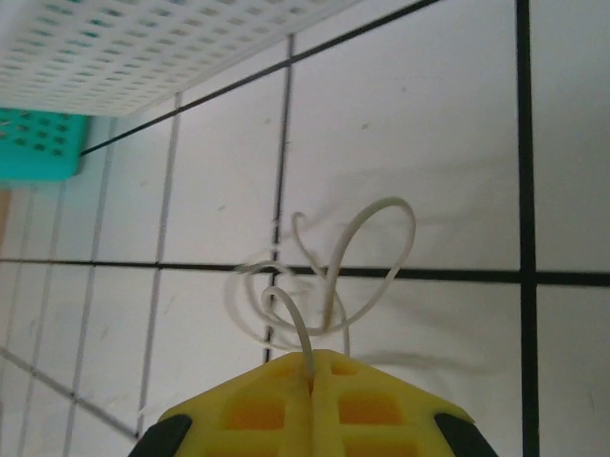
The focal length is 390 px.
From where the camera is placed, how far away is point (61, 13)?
13.5 cm

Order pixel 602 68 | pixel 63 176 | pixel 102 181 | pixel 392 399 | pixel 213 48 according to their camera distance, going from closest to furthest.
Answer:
pixel 392 399, pixel 602 68, pixel 213 48, pixel 102 181, pixel 63 176

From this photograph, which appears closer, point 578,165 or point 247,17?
point 578,165

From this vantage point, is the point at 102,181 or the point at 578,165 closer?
the point at 578,165

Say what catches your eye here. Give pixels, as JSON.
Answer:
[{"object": "whitish cable", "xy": [400, 204]}]

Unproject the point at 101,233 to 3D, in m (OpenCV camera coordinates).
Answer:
(-0.158, 0.004, 0.300)

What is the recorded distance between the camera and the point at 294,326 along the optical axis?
0.529 ft

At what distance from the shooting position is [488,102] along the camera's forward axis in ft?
0.404

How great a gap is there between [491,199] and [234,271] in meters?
0.120

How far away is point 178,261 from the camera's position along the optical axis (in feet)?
0.733

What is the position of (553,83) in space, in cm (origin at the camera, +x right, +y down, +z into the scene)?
(7.1, -4.2, 11.2)

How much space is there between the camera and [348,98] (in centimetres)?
16.1

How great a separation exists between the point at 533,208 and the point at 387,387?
7.2cm

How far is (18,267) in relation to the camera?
1.422 ft

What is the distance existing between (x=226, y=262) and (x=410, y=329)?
0.332 feet

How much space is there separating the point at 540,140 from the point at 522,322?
5.2 centimetres

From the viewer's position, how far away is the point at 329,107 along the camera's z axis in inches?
6.56

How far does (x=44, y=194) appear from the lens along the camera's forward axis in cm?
40.9
